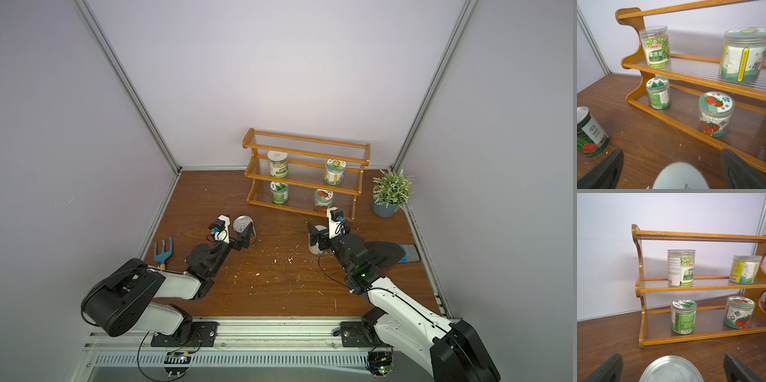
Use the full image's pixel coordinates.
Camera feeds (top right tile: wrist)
### does the watermelon-print can seen at (582, 132) fall within 20 in of gripper tips
(Y/N)
Y

